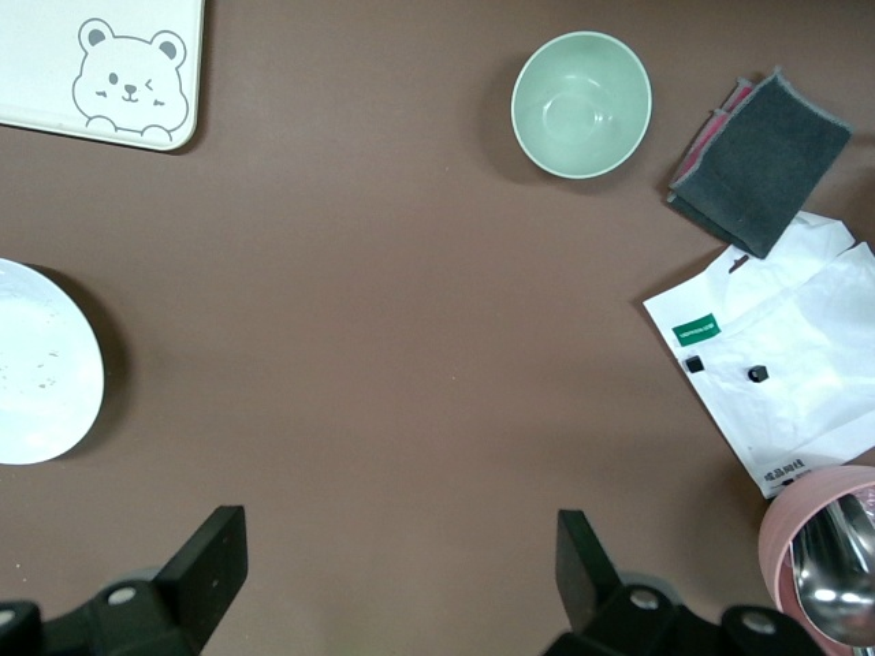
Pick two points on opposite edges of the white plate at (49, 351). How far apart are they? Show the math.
True span ≈ 19.0 cm
Edges: (51, 283), (51, 458)
Span in the image = 458 − 283 = 175 px
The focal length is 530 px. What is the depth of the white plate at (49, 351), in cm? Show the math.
Depth = focal length × true span / span in the image = 530 × 19.0 / 175 = 57.5 cm
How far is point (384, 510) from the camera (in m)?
0.599
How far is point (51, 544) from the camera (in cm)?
62.8
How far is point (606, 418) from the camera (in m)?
0.565
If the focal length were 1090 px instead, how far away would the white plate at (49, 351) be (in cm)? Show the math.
Depth = focal length × true span / span in the image = 1090 × 19.0 / 175 = 118.3 cm
